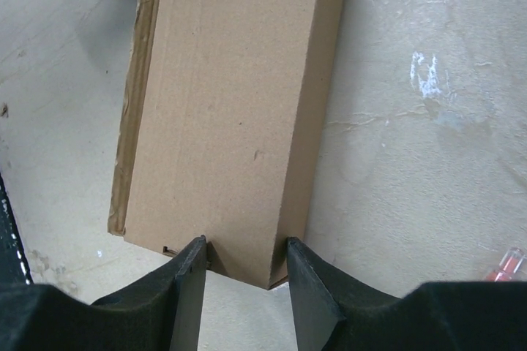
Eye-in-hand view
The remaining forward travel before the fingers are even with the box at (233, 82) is 2.1 in.
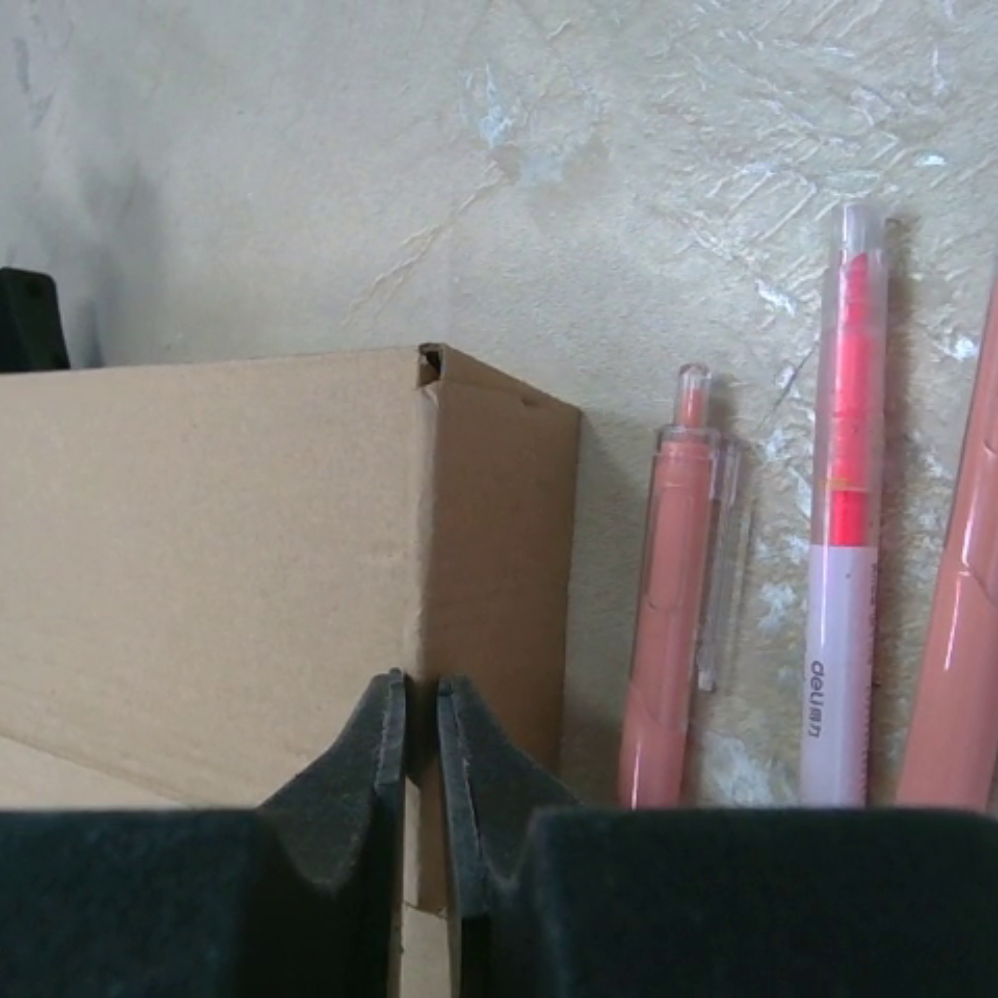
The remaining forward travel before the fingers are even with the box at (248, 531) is 1.3 in.
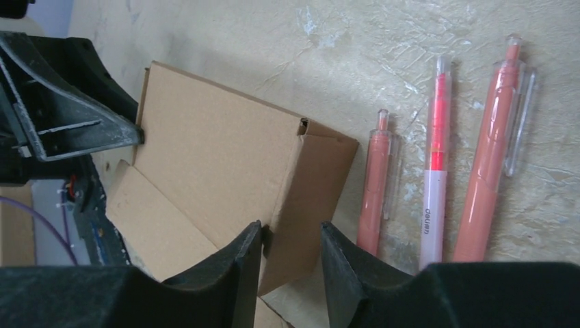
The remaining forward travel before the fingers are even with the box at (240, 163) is 1.3 in.
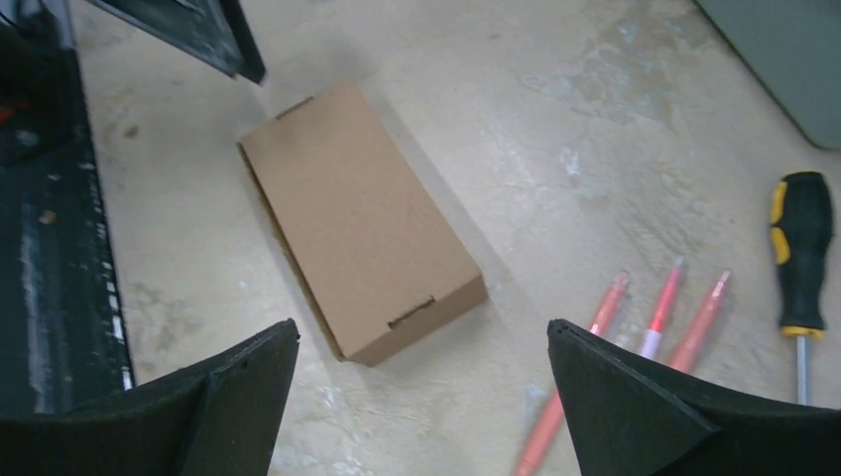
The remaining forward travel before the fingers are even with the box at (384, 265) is 3.3 in.
